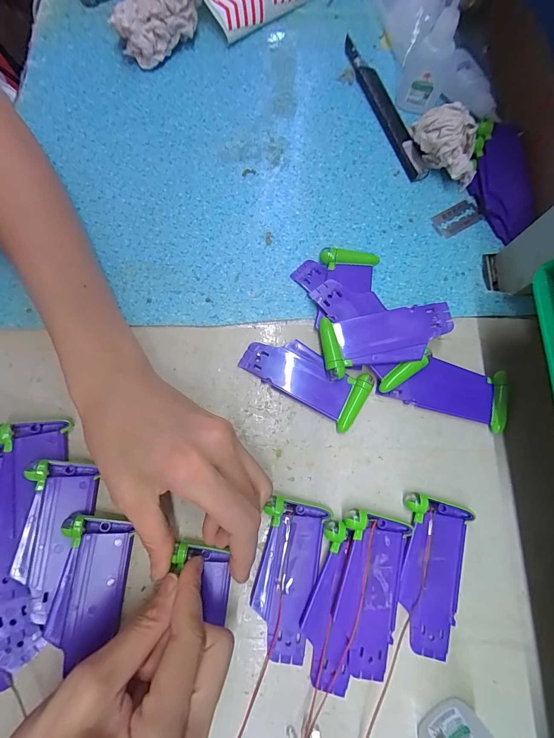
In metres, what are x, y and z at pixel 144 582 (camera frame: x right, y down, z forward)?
(-0.083, 0.134, 0.212)

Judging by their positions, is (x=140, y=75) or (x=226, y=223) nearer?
(x=226, y=223)

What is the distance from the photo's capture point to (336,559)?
0.699 ft

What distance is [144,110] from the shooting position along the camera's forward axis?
29.5 centimetres

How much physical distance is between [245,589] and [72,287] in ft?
0.715

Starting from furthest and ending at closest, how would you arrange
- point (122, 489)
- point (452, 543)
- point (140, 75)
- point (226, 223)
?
1. point (140, 75)
2. point (226, 223)
3. point (452, 543)
4. point (122, 489)

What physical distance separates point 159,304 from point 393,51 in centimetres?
32.6

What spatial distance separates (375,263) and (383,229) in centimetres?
4.0

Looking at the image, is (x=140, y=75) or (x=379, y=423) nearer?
(x=379, y=423)

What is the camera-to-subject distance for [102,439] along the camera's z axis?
184 millimetres

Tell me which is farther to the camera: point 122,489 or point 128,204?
point 128,204

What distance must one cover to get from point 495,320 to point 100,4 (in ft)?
1.498

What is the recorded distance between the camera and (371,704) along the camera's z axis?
0.647ft

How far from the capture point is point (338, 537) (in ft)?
0.693

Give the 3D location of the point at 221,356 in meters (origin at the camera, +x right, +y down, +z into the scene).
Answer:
(-0.041, -0.009, 0.249)

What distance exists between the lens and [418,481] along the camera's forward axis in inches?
9.06

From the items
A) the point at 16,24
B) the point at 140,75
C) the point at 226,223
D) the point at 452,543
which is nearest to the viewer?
the point at 452,543

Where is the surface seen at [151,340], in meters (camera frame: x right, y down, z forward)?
(-0.092, -0.021, 0.248)

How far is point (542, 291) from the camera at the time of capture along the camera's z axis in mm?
191

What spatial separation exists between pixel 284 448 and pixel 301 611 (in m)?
0.097

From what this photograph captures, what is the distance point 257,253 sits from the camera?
26.9 cm

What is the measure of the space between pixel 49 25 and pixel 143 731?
0.521 metres

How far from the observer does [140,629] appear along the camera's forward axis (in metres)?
0.171
